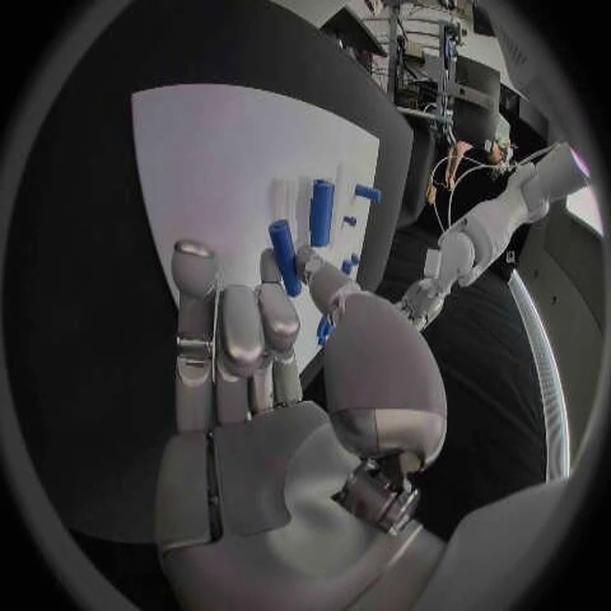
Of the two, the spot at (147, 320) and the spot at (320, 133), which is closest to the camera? Between the spot at (147, 320) and the spot at (320, 133), the one that comes first in depth is the spot at (147, 320).
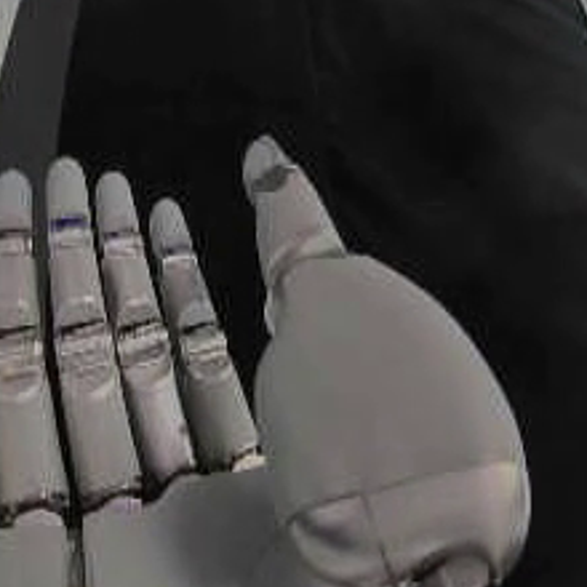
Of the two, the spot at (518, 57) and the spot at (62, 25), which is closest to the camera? Between the spot at (518, 57) and the spot at (62, 25), the one that comes first in depth is the spot at (62, 25).
